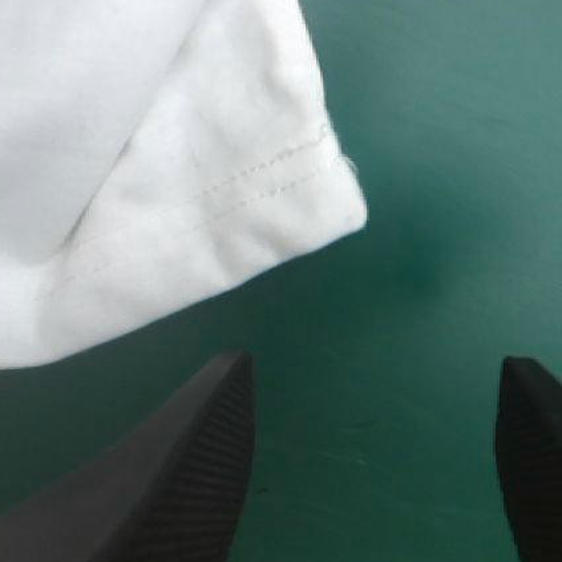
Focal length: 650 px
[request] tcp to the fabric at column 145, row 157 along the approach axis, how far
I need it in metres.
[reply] 0.032 metres forward.
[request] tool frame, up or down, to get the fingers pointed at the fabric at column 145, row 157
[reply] It's up.
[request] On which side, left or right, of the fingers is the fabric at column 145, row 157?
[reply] Should be left.
